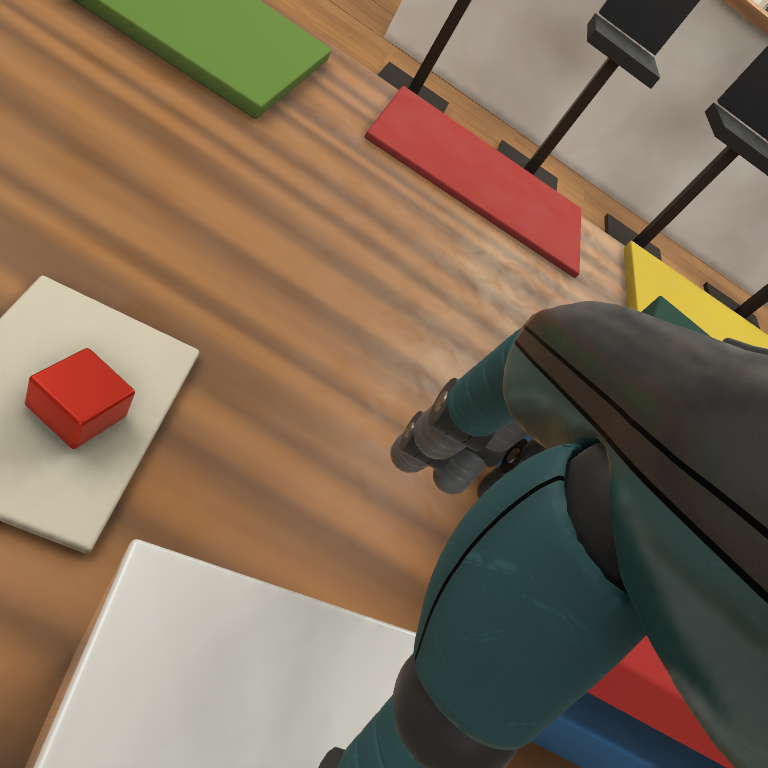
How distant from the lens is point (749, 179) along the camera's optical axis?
3.251 metres

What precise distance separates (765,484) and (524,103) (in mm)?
3600

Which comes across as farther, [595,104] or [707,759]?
[595,104]

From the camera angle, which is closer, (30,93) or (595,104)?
(30,93)

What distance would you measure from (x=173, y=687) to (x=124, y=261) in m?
0.280

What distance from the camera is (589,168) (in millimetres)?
3408

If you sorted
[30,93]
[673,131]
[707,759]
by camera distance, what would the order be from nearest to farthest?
[707,759] < [30,93] < [673,131]

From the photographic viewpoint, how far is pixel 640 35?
266.4 cm

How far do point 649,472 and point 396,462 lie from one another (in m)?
0.144

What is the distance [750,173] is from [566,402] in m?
3.781

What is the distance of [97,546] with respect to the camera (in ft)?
0.894

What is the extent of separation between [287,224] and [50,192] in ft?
0.525

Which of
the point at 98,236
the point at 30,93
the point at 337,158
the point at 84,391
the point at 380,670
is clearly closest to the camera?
the point at 380,670

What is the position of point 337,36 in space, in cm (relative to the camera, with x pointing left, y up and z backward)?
(21.5, 160.6, -294.5)

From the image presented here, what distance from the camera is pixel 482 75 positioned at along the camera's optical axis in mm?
3247

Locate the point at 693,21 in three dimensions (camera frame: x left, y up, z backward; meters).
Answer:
(-1.404, 1.644, -2.891)

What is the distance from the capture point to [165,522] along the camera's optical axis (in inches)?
11.55

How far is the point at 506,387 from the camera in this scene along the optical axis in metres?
0.127

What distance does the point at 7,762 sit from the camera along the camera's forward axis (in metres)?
0.216

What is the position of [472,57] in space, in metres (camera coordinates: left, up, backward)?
(-0.445, 1.642, -3.205)

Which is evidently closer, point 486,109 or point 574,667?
point 574,667

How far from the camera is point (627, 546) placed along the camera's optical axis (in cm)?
7.4

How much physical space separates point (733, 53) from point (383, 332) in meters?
3.302
